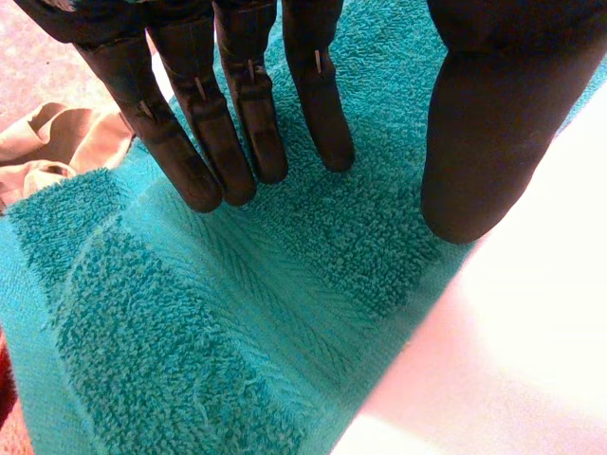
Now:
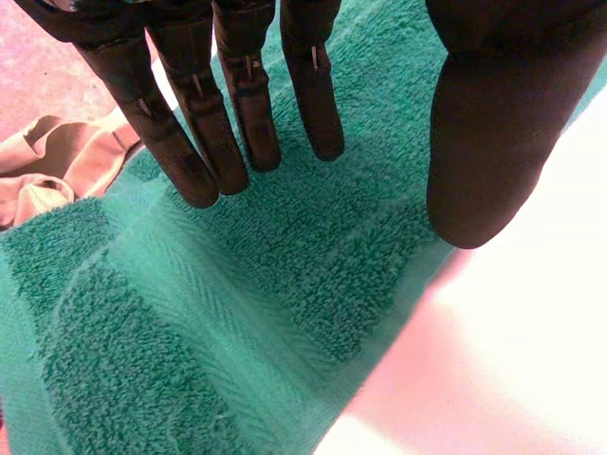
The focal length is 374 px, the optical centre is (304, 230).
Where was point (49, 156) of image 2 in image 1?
[54, 143]
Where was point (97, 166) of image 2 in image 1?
[103, 149]
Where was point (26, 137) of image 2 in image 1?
[30, 123]
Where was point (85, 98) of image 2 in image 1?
[88, 88]
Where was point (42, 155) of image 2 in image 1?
[46, 141]
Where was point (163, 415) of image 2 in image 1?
[188, 381]
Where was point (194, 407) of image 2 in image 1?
[221, 373]
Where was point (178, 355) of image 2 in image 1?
[201, 319]
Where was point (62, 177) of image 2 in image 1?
[67, 163]
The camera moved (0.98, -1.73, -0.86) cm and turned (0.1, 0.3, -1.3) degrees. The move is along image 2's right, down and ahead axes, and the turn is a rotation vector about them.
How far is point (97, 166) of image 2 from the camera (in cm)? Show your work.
In image 1: (103, 149)
Lens distortion: small
Corrected for the turn = (103, 149) rotated by (-0.1, -0.3, 1.3) degrees = (102, 145)
Shift in y = 145 - 166 = -21 px
Pixels from centre = 145 - 230 = -85 px
Depth = (focal length * move down - pixels from centre * move ahead) / shift = (374 * (-1.73) - (-85) * (-0.86)) / (-21) = (-647.02 - 73.1) / (-21) = -720.12 / (-21) = 34.3 cm
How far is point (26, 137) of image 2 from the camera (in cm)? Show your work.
In image 1: (30, 123)
Lens distortion: small
Corrected for the turn = (30, 123) rotated by (-0.1, -0.3, 1.3) degrees = (30, 117)
Shift in y = 117 - 137 = -20 px
Pixels from centre = 117 - 230 = -113 px
Depth = (focal length * move down - pixels from centre * move ahead) / shift = (374 * (-1.73) - (-113) * (-0.86)) / (-20) = (-647.02 - 97.18) / (-20) = -744.2 / (-20) = 37.2 cm
